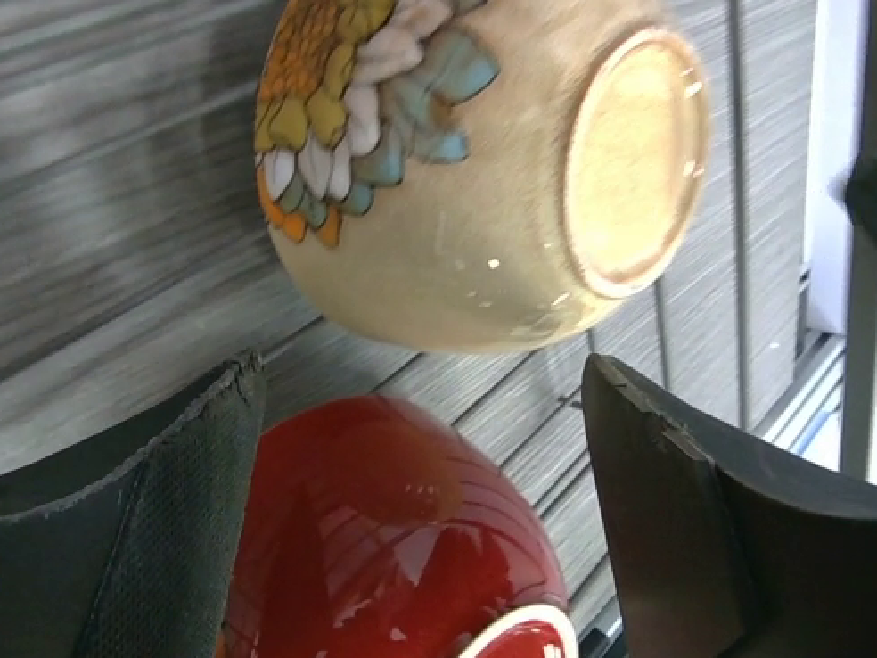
(1) Distance between end-effector fingertips and the red bowl @ x=391, y=564 (cm)? Round it. Reply in plain English.
Solution: The straight-line distance between the gripper tips and the red bowl @ x=391, y=564 is 4 centimeters.
